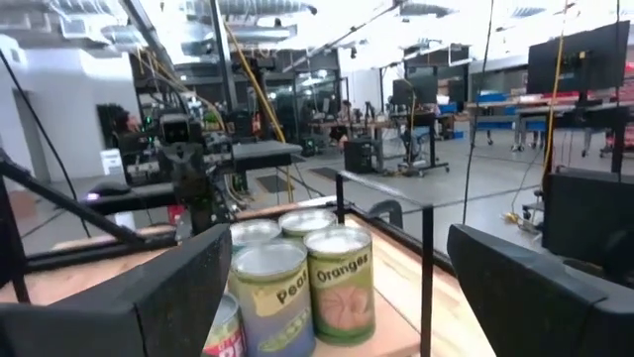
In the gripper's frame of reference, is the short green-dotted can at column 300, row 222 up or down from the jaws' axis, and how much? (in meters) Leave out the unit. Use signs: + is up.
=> -0.124
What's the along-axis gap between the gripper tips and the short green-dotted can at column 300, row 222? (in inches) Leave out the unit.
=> 9.6
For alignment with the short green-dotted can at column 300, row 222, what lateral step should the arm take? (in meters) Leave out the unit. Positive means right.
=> -0.028
